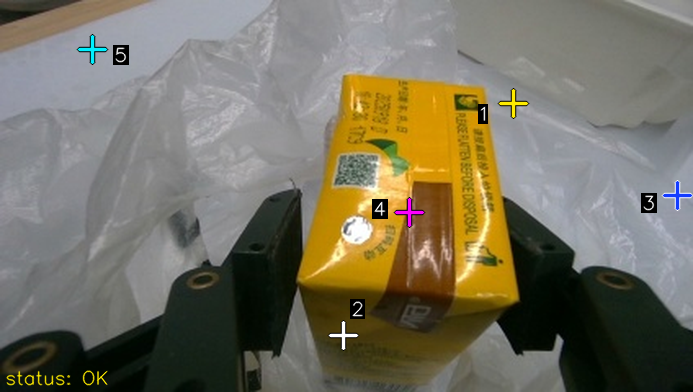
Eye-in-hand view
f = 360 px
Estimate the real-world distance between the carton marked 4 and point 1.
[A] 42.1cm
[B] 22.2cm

B

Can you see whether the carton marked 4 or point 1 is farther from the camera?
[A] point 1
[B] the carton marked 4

A

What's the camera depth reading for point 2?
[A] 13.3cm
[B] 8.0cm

B

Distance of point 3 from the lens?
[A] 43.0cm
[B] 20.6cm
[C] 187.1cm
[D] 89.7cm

B

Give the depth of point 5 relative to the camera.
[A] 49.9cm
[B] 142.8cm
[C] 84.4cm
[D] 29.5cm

D

